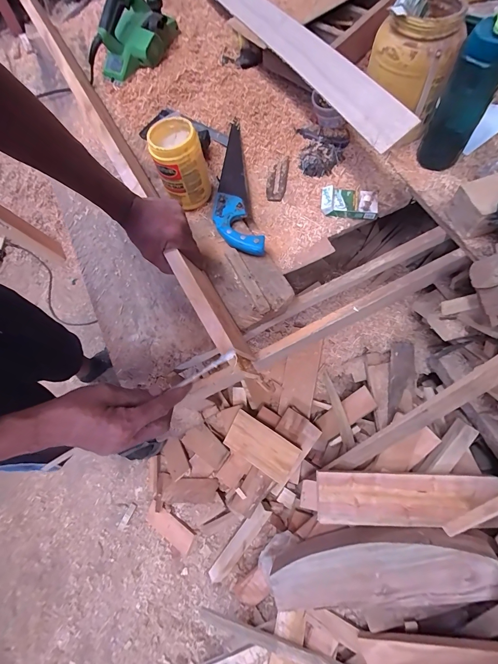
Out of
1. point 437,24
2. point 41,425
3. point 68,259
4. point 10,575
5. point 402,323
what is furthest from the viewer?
point 68,259

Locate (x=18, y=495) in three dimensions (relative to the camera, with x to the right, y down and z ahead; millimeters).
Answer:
(-867, 615, 1160)

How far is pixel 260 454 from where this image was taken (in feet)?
2.977

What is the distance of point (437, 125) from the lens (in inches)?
24.54

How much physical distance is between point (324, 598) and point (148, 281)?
33.37 inches

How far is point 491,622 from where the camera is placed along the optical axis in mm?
626

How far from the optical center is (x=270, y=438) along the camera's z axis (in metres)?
0.914

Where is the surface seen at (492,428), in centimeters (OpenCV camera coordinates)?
(60.3, 23.9, 76.6)

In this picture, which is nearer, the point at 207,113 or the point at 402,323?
the point at 207,113

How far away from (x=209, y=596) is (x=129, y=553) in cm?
32.5

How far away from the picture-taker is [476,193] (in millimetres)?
559

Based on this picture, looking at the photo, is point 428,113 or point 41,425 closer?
point 41,425

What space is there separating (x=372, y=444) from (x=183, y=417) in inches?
20.21

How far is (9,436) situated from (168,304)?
335 mm

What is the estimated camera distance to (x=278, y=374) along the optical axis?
1.004 metres

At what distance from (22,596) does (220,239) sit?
1.349 metres

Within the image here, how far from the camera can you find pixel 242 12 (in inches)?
29.92

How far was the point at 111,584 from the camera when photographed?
1050 millimetres

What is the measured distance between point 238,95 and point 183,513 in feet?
4.206

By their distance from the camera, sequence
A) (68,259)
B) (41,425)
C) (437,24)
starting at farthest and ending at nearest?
(68,259) > (437,24) > (41,425)

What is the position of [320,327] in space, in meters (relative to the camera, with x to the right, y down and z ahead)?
(0.140, -0.010, 0.604)

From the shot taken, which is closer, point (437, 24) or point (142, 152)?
point (437, 24)

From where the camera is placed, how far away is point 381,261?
63.5 centimetres
